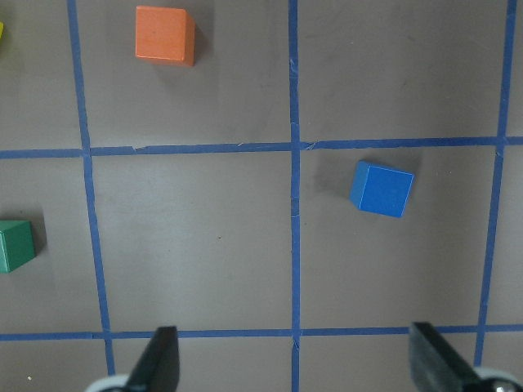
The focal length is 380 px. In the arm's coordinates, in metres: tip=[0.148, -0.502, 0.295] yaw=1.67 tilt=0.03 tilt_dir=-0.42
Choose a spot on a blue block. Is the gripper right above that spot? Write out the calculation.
Blue block: pixel (380, 191)
Spot straight below the gripper: (277, 210)
Error right in the image: about 0.107 m
Error up in the image: about 0.028 m
Image right, in the arm's axes = (cos(yaw), sin(yaw)) = (cos(1.67), sin(1.67)) = (-0.099, 0.995)
Image up, in the arm's axes = (-sin(yaw), cos(yaw)) = (-0.995, -0.099)
Move = error right * image right + error up * image up = 0.107 * (-0.099, 0.995) + 0.028 * (-0.995, -0.099) = (-0.038, 0.104) m
New position = tip + move = (0.148, -0.502) + (-0.038, 0.104) = (0.110, -0.398) m
Distance to move = sqrt((-0.038)^2 + 0.104^2) = 0.111 m
Lined up (within 0.02 m)? 0.111 >= 0.02, so no
